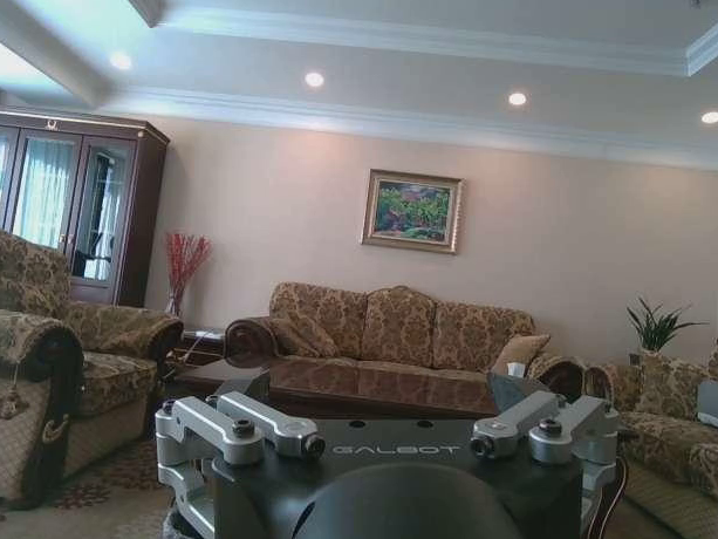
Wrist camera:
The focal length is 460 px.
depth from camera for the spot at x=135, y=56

348.1 cm

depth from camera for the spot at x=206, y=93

396.5 cm

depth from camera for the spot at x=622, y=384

247.7 cm

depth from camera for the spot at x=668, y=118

349.6 cm

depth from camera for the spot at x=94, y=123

354.4 cm

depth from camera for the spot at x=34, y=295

211.1 cm

